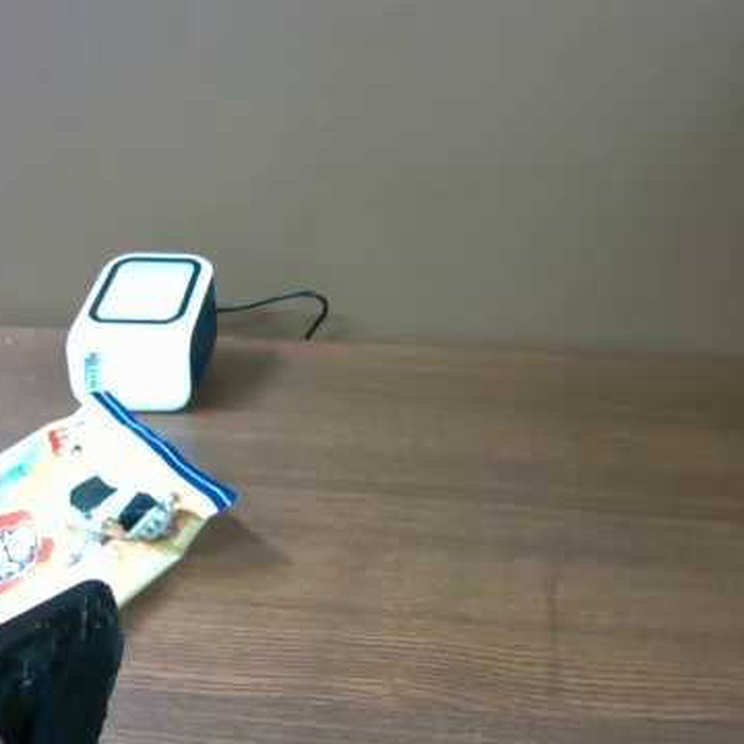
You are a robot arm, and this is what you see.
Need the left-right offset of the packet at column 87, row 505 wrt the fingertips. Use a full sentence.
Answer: The lateral move that lines the hand up with the packet at column 87, row 505 is 180 mm left.
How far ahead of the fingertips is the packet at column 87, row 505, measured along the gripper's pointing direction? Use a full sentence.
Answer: Only counting the approach direction, the packet at column 87, row 505 is forward of the fingertip plane by 204 mm.
